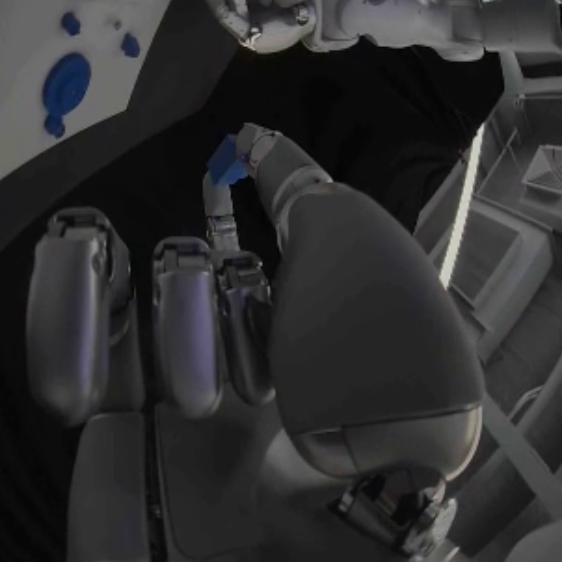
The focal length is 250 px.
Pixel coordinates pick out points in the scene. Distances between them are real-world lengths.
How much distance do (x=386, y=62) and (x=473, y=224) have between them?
2.096 m

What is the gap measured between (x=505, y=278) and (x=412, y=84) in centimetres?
204.1

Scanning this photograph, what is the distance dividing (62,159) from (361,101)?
1077 millimetres

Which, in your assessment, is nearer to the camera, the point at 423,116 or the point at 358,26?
the point at 358,26

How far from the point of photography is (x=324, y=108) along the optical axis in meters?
0.916

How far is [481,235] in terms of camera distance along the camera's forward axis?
83.68 inches

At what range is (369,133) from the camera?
0.978 m

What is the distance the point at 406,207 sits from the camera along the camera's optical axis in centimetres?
112.2

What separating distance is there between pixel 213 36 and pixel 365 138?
77.2 centimetres

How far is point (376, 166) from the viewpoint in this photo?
40.48 inches

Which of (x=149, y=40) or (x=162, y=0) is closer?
(x=162, y=0)

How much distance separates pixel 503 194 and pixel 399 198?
204.7 centimetres

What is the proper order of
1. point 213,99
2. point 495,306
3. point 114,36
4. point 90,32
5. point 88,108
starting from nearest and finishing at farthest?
point 90,32, point 114,36, point 88,108, point 213,99, point 495,306

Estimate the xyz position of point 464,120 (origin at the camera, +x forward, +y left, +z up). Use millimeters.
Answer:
(1031, -1030, 668)

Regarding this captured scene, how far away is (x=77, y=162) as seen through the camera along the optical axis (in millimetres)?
300

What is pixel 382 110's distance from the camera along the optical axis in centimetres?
95.8

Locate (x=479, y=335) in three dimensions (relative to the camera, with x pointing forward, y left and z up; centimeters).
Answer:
(199.8, -191.7, -51.3)

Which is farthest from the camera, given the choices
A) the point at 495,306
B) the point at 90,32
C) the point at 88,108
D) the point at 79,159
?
the point at 495,306

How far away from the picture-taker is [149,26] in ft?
0.774

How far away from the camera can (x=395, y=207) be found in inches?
43.73

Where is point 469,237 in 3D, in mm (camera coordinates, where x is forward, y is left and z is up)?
(2199, -2016, 293)

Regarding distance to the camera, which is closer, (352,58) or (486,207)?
(352,58)

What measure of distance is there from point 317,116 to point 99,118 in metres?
0.847
